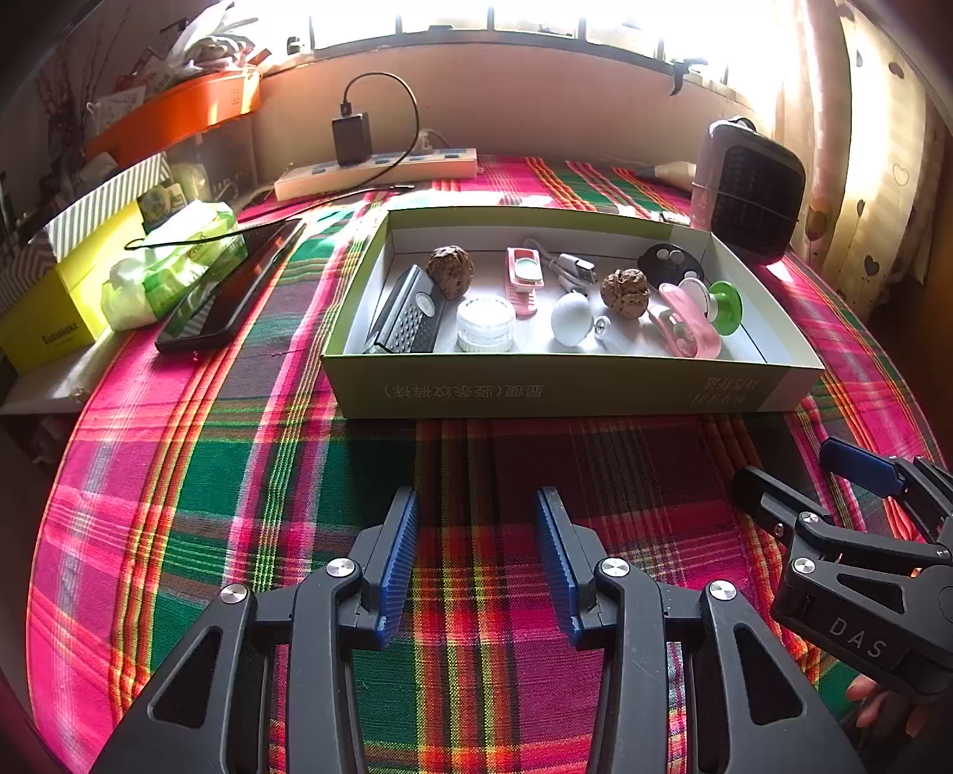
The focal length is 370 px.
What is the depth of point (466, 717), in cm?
8.1
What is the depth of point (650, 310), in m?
0.20
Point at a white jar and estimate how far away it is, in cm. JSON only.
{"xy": [486, 325], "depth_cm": 16.0}
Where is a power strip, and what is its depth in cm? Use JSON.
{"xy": [376, 170], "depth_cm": 35.2}
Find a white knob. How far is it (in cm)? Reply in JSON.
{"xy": [572, 319], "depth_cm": 16.1}
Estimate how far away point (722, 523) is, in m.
0.12
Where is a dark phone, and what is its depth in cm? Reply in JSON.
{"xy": [233, 286], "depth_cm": 21.8}
